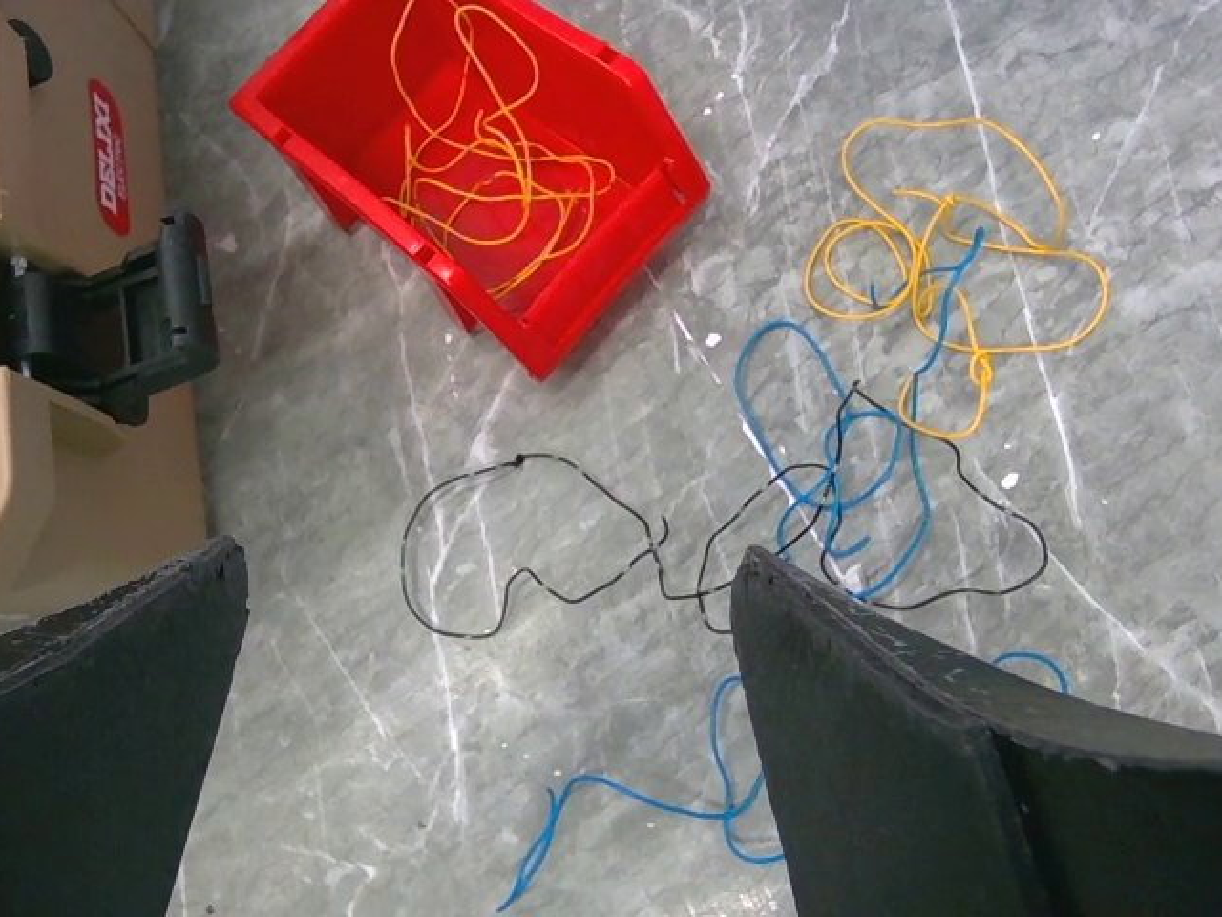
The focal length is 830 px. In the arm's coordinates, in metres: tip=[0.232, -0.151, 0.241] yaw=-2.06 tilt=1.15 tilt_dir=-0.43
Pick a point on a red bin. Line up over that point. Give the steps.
Red bin: pixel (319, 100)
Going straight down, the gripper lands at: (576, 633)
Error right in the image ≈ -0.114 m
Error up in the image ≈ 0.240 m
Image right, in the arm's axes = (cos(yaw), sin(yaw)) = (cos(-2.06), sin(-2.06)) = (-0.470, -0.883)
Image up, in the arm's axes = (-sin(yaw), cos(yaw)) = (0.883, -0.470)
Move = error right × image right + error up × image up = -0.114 × (-0.470, -0.883) + 0.240 × (0.883, -0.470) = (0.266, -0.012) m
Target = tip + move = (0.232, -0.151) + (0.266, -0.012) = (0.498, -0.163) m
Distance to move = √(0.266² + (-0.012)²) = 0.266 m
Already lined up (within 0.02 m)? 0.266 ≥ 0.02, so no
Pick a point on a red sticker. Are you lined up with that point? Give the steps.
Red sticker: pixel (111, 182)
Going straight down, the gripper lands at: (576, 633)
Error right in the image ≈ -0.208 m
Error up in the image ≈ 0.199 m
Image right, in the arm's axes = (cos(yaw), sin(yaw)) = (cos(-2.06), sin(-2.06)) = (-0.470, -0.883)
Image up, in the arm's axes = (-sin(yaw), cos(yaw)) = (0.883, -0.470)
Move = error right × image right + error up × image up = -0.208 × (-0.470, -0.883) + 0.199 × (0.883, -0.470) = (0.273, 0.090) m
Target = tip + move = (0.232, -0.151) + (0.273, 0.090) = (0.505, -0.061) m
Distance to move = √(0.273² + 0.090²) = 0.287 m
Lined up (within 0.02 m)? 0.287 ≥ 0.02, so no
